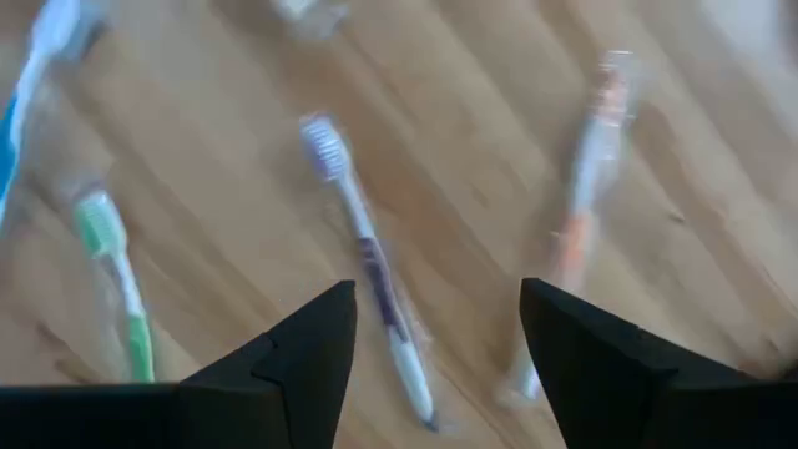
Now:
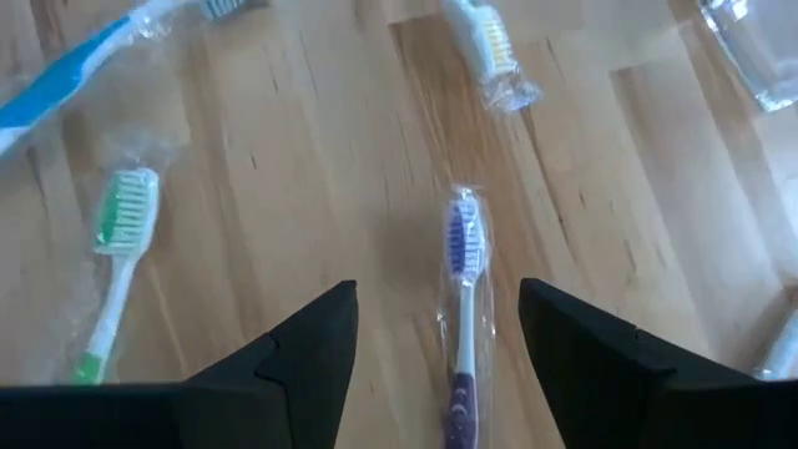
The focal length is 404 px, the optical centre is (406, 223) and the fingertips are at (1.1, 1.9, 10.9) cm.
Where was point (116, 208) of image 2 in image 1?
[92, 227]
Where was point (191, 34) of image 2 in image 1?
[68, 80]
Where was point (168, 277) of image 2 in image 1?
[153, 252]
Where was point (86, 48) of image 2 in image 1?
[4, 131]
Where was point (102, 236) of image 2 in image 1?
[93, 247]
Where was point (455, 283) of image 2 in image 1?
[331, 183]
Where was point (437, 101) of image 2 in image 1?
[268, 47]
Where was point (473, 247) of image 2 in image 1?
[332, 154]
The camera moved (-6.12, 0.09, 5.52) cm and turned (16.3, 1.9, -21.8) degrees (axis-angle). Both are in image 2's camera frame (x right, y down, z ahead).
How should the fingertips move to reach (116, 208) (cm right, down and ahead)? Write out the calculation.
Match in image 1: (92, 227)
Lens distortion: small
Corrected for the turn = (92, 227) rotated by (-16.3, -1.9, 21.8) degrees = (70, 218)
Shift in x = 70 - 116 = -46 px
Pixels from centre = 70 - 406 = -336 px
Depth = (focal length * move right - pixels from centre * move ahead) / shift = (404 * (-6.12) - (-336) * 5.52) / (-46) = (-2472.48 - (-1854.72)) / (-46) = -617.76 / (-46) = 13.4 cm
Right of the camera = (x - centre x) * depth / focal length = (116 - 406) * 13.4 / 404 = -9.6 cm
Down from the camera = (y - centre y) * depth / focal length = (208 - 223) * 13.4 / 404 = -0.5 cm
Offset = (right, down, depth) - fingertips = (-9.6, -0.5, 13.4) - (1.1, 1.9, 10.9) = (-10.7, -2.4, 2.5) cm
If I closed now, would that point be between the fingertips? no
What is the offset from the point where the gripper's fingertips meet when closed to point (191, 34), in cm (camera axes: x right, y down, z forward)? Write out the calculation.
Match in image 1: (68, 80)
Lens distortion: small
Corrected for the turn = (68, 80) rotated by (-16.3, -1.9, 21.8) degrees = (131, 89)
Shift in x = 131 - 191 = -60 px
Pixels from centre = 131 - 406 = -275 px
Depth = (focal length * move right - pixels from centre * move ahead) / shift = (404 * (-6.12) - (-275) * 5.52) / (-60) = (-2472.48 - (-1518)) / (-60) = -954.48 / (-60) = 15.9 cm
Right of the camera = (x - centre x) * depth / focal length = (191 - 406) * 15.9 / 404 = -8.5 cm
Down from the camera = (y - centre y) * depth / focal length = (34 - 223) * 15.9 / 404 = -7.4 cm
Offset = (right, down, depth) - fingertips = (-8.5, -7.4, 15.9) - (1.1, 1.9, 10.9) = (-9.6, -9.3, 5.0) cm
If I closed now, would that point be between the fingertips? no
